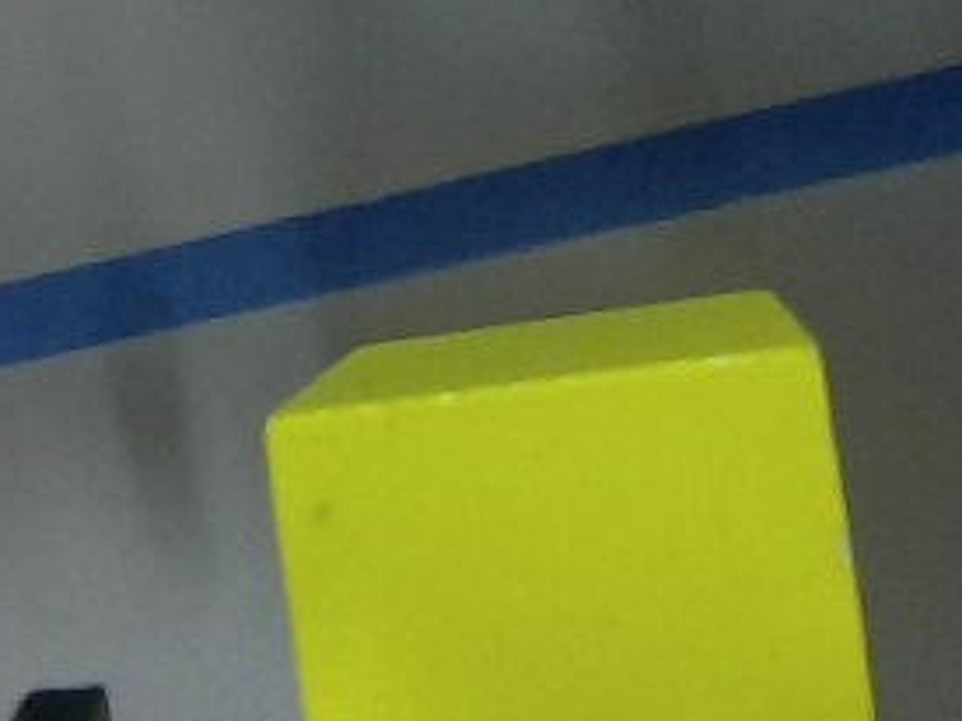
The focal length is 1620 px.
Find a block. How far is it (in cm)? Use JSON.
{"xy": [568, 533], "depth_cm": 14.1}
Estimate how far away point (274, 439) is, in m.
0.145
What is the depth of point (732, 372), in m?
0.140
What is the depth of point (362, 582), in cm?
14.3
